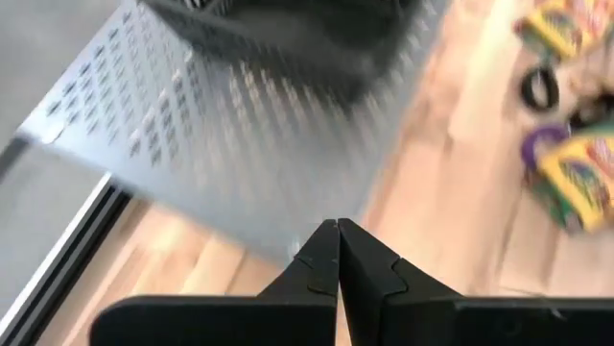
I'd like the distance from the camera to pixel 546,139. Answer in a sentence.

Pixel 546,139 sits about 32.8 cm away.

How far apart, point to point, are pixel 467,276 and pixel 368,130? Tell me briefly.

19.1 cm

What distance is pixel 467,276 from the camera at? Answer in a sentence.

I'd estimate 28.7 cm.

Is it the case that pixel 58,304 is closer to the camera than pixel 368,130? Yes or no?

No

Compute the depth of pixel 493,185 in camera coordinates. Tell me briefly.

Close to 31.4 cm.

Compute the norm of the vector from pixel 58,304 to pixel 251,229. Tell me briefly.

Close to 25.4 cm.

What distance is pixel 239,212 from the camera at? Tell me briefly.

Estimated at 17.3 cm.

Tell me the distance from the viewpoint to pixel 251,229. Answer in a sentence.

I'd say 17.0 cm.

